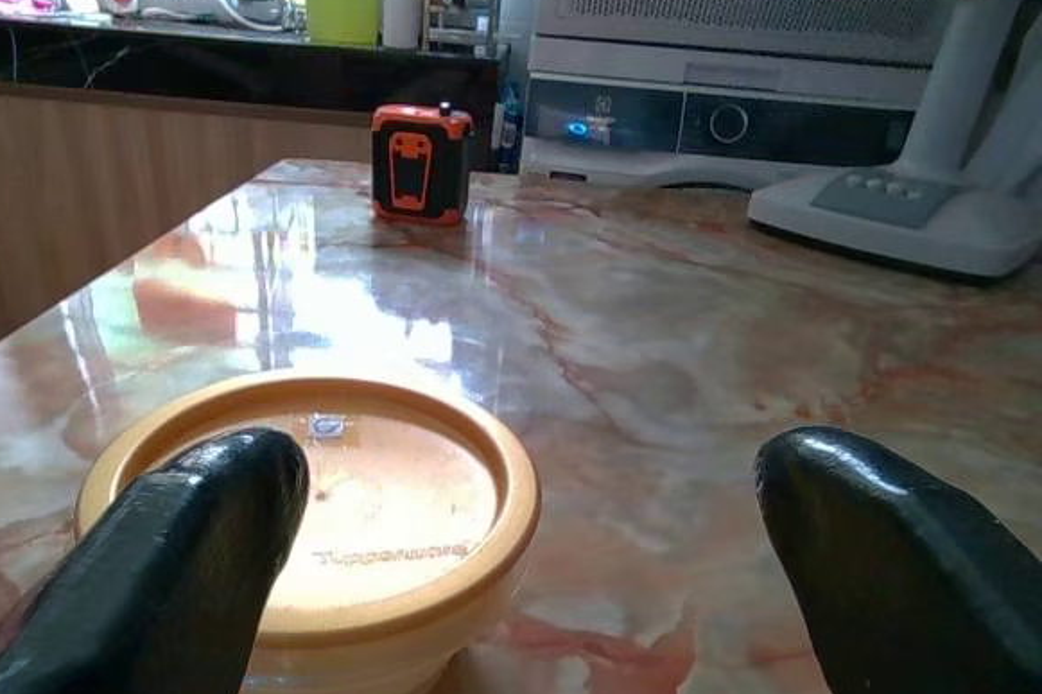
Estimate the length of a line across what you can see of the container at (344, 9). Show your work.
True size ≈ 11.5 cm
Edges: (307, 9), (379, 9)
Size in the image = 379 − 307 = 72 px
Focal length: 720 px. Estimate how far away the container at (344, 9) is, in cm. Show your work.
Distance = focal length × true size / size in the image = 720 × 11.5 / 72 = 115.0 cm
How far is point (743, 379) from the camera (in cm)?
41.0
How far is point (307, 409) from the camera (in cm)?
24.6
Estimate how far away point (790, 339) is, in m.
0.468
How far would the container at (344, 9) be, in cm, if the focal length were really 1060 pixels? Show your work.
Distance = focal length × true size / size in the image = 1060 × 11.5 / 72 = 169.3 cm
